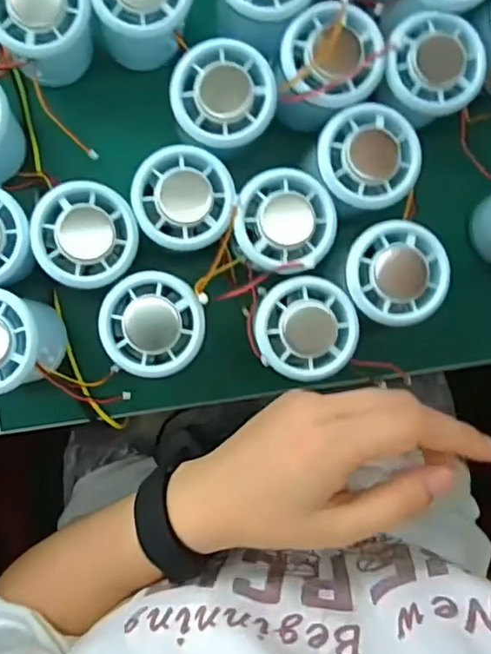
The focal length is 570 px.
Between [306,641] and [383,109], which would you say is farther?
[383,109]

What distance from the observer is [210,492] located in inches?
11.58

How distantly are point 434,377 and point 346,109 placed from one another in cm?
33.3

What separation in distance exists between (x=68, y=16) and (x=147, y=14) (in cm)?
4.4

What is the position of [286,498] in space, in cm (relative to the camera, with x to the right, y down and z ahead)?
(1.7, 7.7, 26.6)

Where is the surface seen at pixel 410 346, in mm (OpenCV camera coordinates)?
(112, 13, 416)

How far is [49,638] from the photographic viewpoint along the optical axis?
325 mm

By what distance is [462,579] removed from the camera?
0.282 m

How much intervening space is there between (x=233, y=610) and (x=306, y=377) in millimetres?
125

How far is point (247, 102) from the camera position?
0.311m

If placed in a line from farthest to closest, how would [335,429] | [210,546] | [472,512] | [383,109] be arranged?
[472,512] → [383,109] → [210,546] → [335,429]

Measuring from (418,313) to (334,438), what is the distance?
0.358ft

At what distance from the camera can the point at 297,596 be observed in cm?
30.4

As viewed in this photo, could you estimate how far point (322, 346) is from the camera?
1.082ft

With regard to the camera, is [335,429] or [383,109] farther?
[383,109]

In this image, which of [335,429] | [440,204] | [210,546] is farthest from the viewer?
[440,204]

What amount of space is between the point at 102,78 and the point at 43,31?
66mm

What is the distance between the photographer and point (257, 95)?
0.315 metres

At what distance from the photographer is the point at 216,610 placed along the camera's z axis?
0.935 ft

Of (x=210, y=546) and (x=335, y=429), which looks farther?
(x=210, y=546)

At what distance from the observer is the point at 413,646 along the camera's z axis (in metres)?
0.255

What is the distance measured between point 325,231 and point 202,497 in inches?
6.30

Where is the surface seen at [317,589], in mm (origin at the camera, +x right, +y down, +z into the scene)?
(36, 138, 312)
